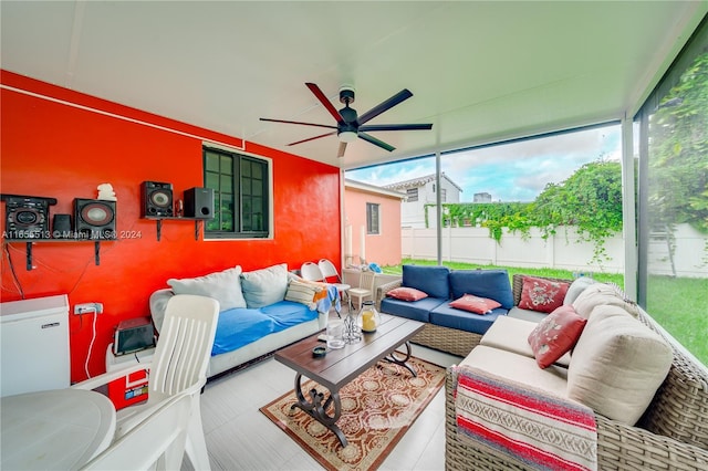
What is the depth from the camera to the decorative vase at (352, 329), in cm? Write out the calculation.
Edge pixels: (352, 310), (352, 343)
Real span across the line of sight: about 28.3 cm
Apparent span = 343 - 310 = 33 px
Focal length: about 260 px
Distance = focal length * real span / apparent span = 260 * 28.3 / 33 = 223.0 cm
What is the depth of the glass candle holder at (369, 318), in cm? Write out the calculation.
Edge pixels: (368, 300), (368, 333)
Real span across the line of sight: about 29.6 cm
Apparent span = 333 - 300 = 33 px
Distance = focal length * real span / apparent span = 260 * 29.6 / 33 = 233.2 cm
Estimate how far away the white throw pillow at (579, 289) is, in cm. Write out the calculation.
Edge pixels: (563, 304), (593, 279)
Real span across the line of sight: about 37.5 cm
Apparent span = sqrt((593 - 563)^2 + (304 - 279)^2) = 39 px
Distance = focal length * real span / apparent span = 260 * 37.5 / 39 = 250.0 cm
